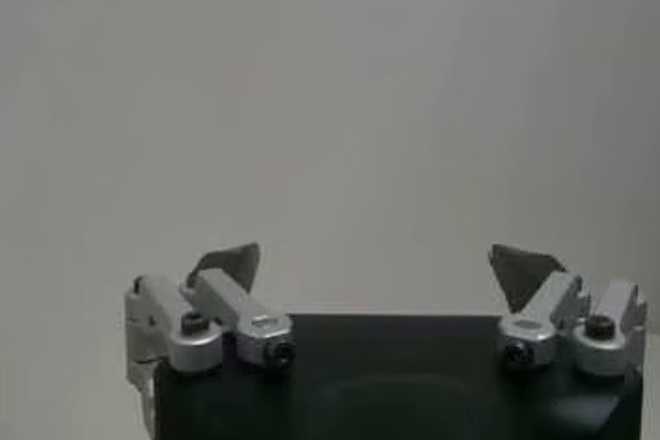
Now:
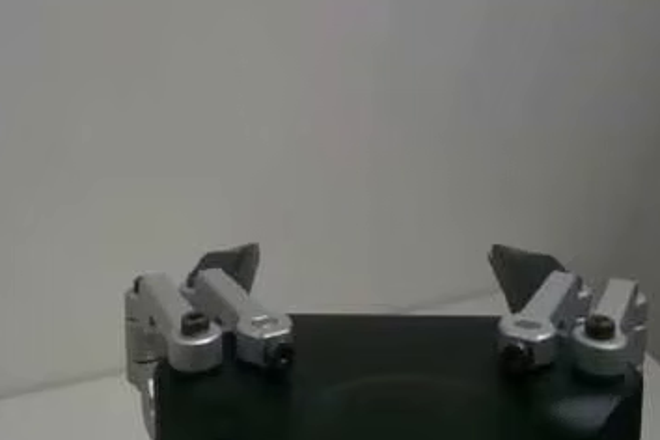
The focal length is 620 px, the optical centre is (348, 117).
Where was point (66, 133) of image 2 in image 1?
[154, 217]
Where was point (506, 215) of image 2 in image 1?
[595, 264]
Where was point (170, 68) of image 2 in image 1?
[247, 146]
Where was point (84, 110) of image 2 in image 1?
[169, 195]
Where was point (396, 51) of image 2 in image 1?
[467, 109]
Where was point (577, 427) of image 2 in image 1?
on the gripper
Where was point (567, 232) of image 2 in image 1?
out of view
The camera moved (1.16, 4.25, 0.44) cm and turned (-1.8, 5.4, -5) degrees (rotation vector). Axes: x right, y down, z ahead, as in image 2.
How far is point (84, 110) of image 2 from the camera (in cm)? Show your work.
Same point in image 1: (169, 195)
Lens distortion: small
Without the rotation = (169, 195) rotated by (1.8, -5.4, 5) degrees = (99, 159)
Parallax in y = 159 - 110 = 49 px
Pixels from centre = 159 - 117 = 42 px
Depth = (focal length × move down - pixels from centre × move ahead) / parallax = (620 × 4.25 - 42 × 0.44) / 49 = (2635 - 18.48) / 49 = 2616.52 / 49 = 53.4 cm
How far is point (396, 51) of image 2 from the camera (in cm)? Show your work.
Same point in image 1: (467, 109)
Lens distortion: small
Without the rotation = (467, 109) rotated by (1.8, -5.4, 5) degrees = (409, 97)
Parallax in y = 97 - 51 = 46 px
Pixels from centre = 97 - 117 = -20 px
Depth = (focal length × move down - pixels from centre × move ahead) / parallax = (620 × 4.25 - (-20) × 0.44) / 46 = (2635 - (-8.8)) / 46 = 2643.8 / 46 = 57.5 cm
